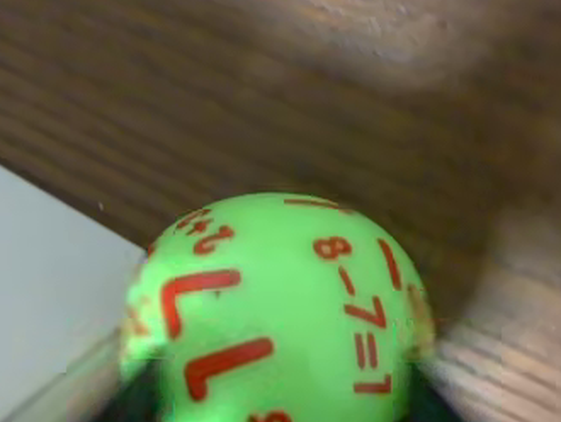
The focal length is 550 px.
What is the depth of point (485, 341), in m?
0.126
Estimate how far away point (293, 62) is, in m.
0.123
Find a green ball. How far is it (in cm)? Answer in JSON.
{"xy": [283, 342], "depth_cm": 8.0}
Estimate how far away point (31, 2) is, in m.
0.139
